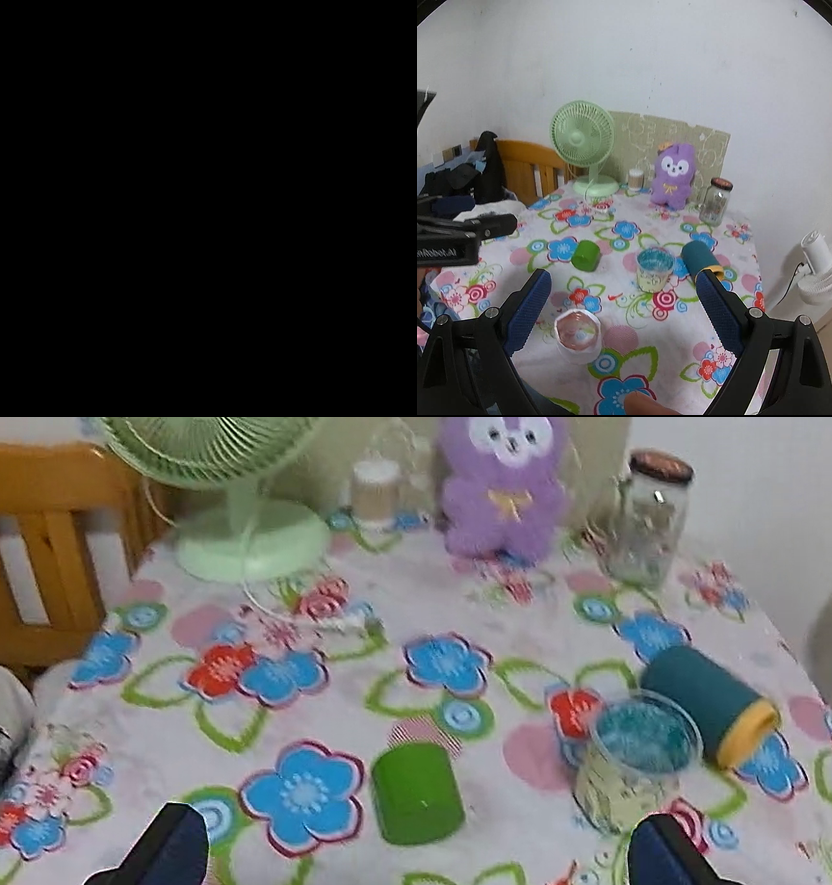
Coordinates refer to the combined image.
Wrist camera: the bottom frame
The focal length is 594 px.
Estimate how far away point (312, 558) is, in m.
0.625
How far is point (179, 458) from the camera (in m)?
0.465
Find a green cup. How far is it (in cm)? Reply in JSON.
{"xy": [415, 794], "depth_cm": 33.7}
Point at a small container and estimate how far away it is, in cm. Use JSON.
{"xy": [377, 490], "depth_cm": 66.4}
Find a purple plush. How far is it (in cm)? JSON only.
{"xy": [505, 471], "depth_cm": 59.9}
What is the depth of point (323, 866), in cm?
34.5
